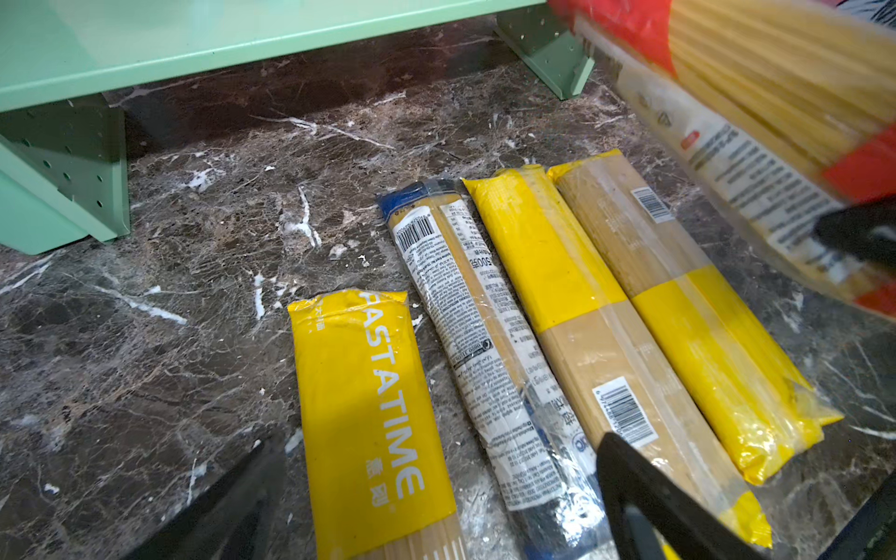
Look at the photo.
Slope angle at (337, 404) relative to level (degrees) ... 8 deg
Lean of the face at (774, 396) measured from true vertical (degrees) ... 84 deg
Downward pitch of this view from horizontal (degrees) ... 62 deg
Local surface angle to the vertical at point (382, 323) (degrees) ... 76 deg
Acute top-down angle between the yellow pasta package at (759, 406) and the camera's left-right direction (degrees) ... 69 deg
